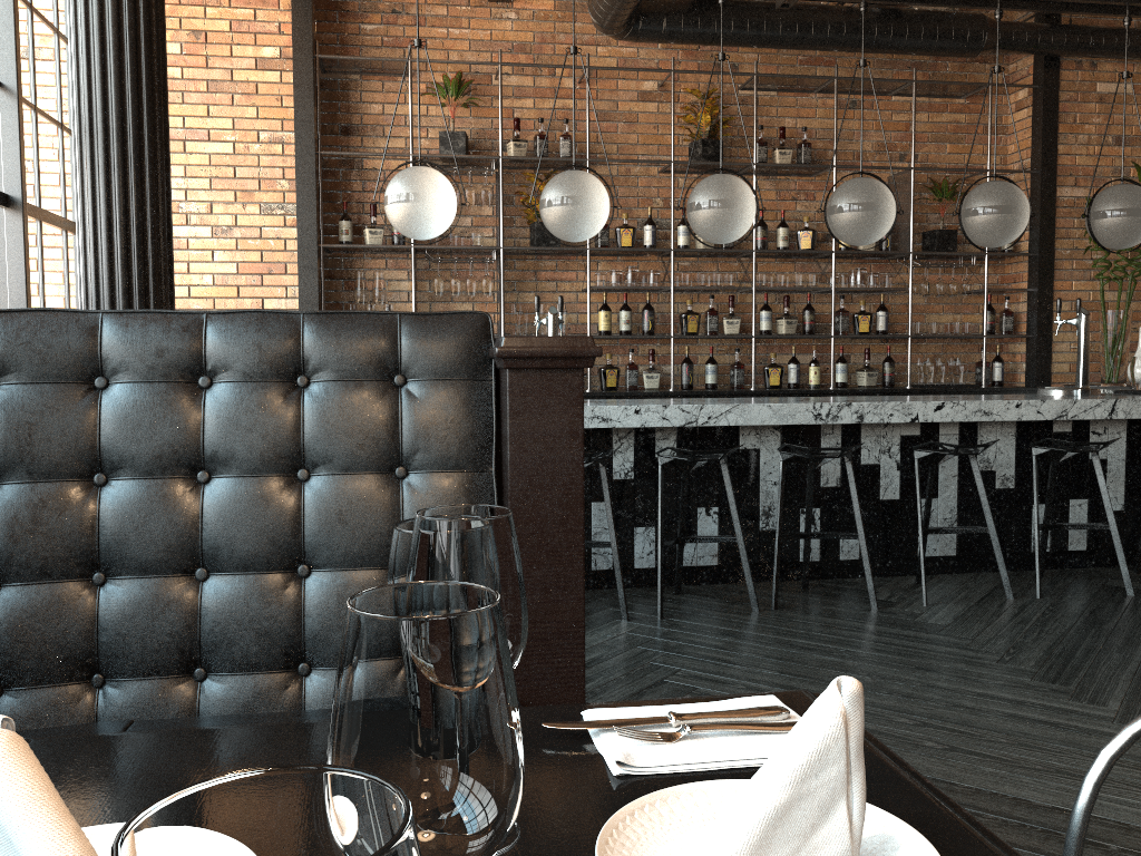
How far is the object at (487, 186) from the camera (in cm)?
635.9
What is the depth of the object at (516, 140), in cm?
646.2
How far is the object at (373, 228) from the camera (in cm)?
633.7
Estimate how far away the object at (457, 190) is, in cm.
648.9
